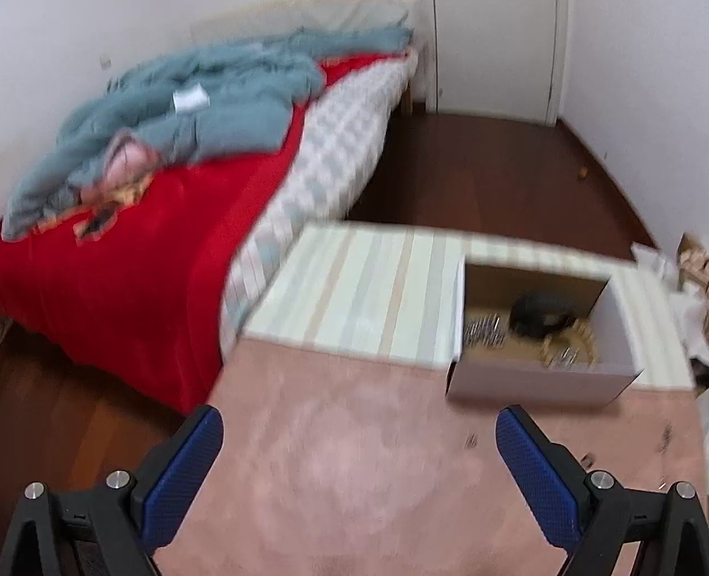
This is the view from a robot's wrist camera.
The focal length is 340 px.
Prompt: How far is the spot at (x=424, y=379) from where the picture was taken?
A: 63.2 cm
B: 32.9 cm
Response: B

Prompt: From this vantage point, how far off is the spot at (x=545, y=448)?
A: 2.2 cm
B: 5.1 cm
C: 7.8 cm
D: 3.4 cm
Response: C

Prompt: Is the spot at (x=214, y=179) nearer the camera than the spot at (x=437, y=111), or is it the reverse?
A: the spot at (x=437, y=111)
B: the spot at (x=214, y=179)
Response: B

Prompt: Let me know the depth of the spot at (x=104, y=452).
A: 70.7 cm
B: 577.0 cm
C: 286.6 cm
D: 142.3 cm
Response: A

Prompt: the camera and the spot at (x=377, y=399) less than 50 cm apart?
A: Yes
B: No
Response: A

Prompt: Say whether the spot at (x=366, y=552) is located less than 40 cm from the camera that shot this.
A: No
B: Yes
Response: B

